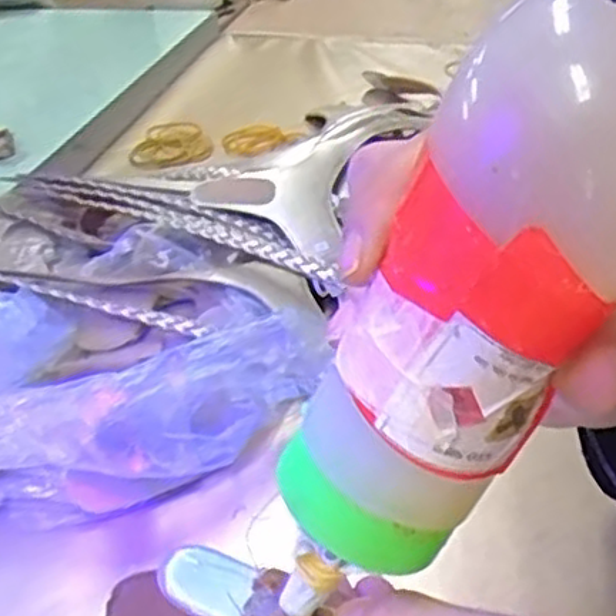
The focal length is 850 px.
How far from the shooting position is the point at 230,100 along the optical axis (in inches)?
28.10

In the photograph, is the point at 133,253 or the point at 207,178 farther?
the point at 207,178

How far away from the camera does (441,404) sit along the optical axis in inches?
6.51

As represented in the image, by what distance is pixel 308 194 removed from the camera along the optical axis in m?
0.479

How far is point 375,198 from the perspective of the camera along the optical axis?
183 millimetres

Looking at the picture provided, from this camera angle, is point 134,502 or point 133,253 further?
point 133,253

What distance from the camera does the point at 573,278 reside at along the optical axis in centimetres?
14.7

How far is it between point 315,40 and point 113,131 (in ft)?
0.832

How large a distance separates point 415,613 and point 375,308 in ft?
0.241

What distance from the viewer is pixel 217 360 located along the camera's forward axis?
0.351m

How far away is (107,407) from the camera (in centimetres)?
32.6

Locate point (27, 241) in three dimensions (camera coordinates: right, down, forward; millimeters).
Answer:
(-146, -35, 460)

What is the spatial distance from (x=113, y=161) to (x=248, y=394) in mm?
307

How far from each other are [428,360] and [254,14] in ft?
2.625

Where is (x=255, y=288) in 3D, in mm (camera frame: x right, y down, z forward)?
(-25, -10, 432)

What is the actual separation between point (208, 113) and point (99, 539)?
42.1 cm

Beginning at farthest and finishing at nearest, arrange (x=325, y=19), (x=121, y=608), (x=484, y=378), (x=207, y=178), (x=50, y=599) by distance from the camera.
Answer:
(x=325, y=19)
(x=207, y=178)
(x=50, y=599)
(x=121, y=608)
(x=484, y=378)

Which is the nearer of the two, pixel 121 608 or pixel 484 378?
pixel 484 378

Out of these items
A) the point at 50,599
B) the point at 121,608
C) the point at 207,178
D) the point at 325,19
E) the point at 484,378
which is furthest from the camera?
the point at 325,19

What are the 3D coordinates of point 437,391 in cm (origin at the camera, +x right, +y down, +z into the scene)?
(2.5, 1.6, 16.5)

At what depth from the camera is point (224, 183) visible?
19.14 inches

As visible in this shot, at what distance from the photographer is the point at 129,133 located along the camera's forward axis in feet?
2.133

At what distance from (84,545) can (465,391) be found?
23.3cm
